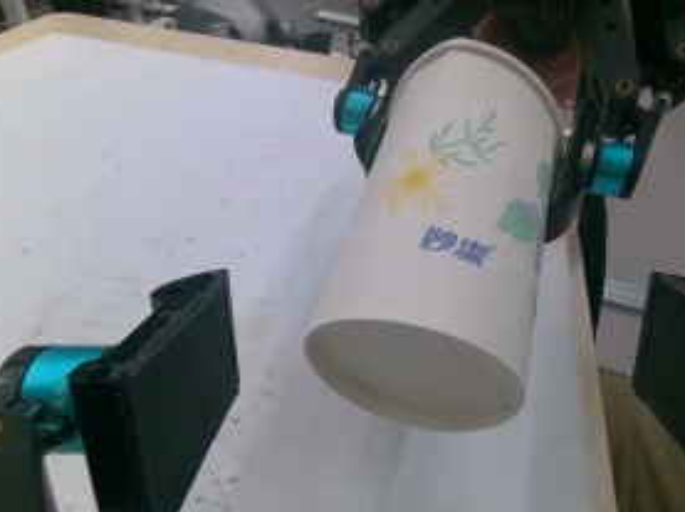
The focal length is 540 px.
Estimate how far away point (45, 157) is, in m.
0.36
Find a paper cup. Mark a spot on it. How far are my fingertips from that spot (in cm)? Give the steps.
Where the fingertips would meet: pixel (434, 332), depth ≈ 11.4 cm
Paper cup: pixel (421, 320), depth ≈ 11.2 cm
Ahead = object depth − fingertip depth = 11.2 − 11.4 = -0.2 cm
Right of the fingertips ≈ -0.3 cm
Down from the fingertips ≈ -0.3 cm
Straight-line distance = √(ahead² + right² + down²) = √((-0.2)² + (-0.3)² + (-0.3)²) = 0.5 cm
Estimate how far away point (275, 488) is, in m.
0.21
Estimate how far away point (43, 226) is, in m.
0.31
